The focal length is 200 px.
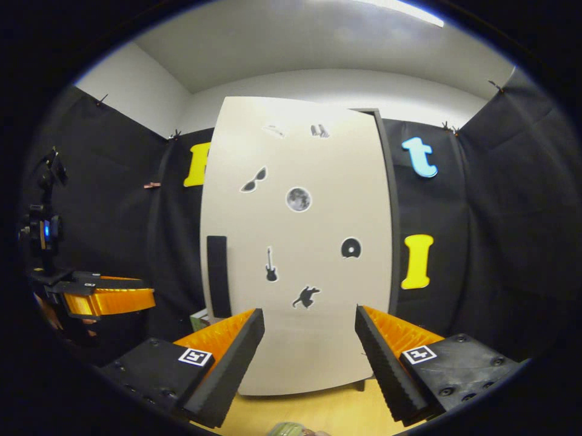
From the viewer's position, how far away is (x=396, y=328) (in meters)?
0.091

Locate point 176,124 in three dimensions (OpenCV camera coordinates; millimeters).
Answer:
(-1060, -962, 1342)

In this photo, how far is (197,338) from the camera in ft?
0.288

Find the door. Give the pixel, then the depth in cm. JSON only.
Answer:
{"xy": [304, 242], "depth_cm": 34.0}

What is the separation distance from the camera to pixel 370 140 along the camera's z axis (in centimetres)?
38.5

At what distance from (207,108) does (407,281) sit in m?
1.969

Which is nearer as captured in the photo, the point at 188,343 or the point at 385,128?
the point at 188,343

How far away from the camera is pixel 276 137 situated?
36.4 centimetres

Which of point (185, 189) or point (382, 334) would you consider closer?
point (382, 334)

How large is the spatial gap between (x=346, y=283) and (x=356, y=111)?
455 millimetres

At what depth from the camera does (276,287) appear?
1.054 feet

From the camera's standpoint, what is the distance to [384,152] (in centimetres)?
38.0

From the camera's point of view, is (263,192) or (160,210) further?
(160,210)

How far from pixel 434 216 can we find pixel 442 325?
0.710m

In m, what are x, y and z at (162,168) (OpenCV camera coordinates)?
(-0.861, -0.373, 1.045)

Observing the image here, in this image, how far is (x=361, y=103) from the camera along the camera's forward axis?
1013 mm

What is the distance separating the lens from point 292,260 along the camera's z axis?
33.2 centimetres
